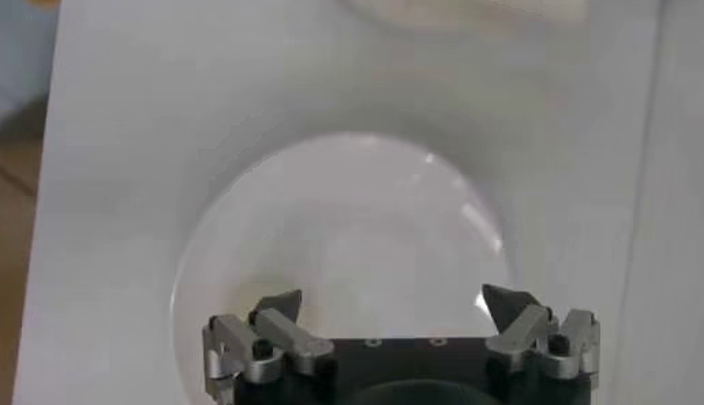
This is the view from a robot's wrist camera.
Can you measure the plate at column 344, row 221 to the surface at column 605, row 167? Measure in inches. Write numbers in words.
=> Twelve inches.
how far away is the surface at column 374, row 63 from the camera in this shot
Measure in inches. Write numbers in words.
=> Sixteen inches.
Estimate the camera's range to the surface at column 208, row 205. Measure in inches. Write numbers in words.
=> Fifteen inches.
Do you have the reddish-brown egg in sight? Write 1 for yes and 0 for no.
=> 0
